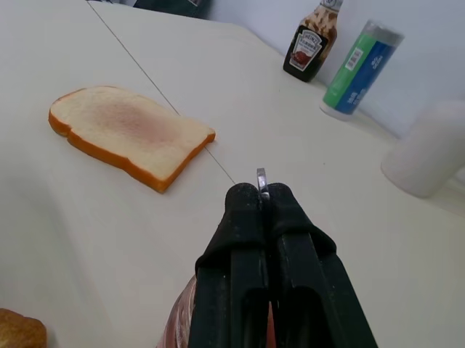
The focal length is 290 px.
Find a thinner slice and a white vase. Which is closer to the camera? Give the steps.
Thinner slice: at (127, 134), depth: about 26.6 cm
White vase: at (429, 148), depth: about 34.7 cm
Comparison: 26.6 < 34.7
Closer: thinner slice
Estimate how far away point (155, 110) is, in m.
0.311
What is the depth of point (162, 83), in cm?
38.6
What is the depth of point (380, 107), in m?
0.544
